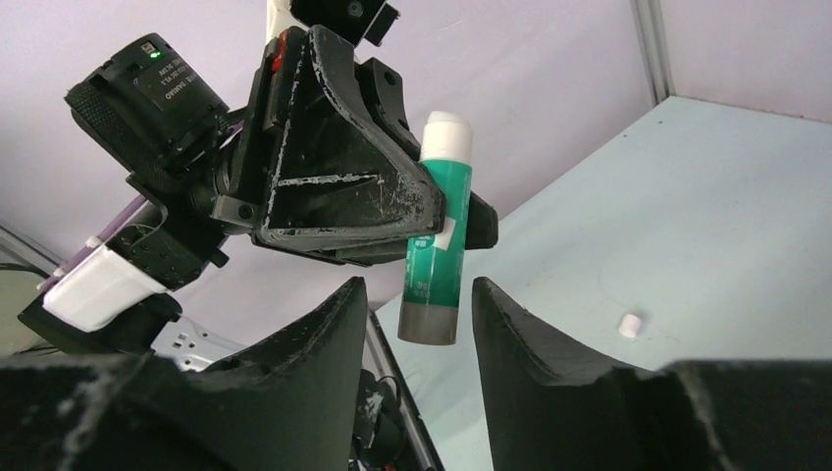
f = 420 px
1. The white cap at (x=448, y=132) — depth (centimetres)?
14.0 cm
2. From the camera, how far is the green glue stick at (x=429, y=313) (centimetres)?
13.3 cm
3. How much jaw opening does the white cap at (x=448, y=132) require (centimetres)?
1.7 cm
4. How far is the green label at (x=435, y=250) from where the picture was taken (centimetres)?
13.4 cm
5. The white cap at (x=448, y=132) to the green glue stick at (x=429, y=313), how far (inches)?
2.3 in
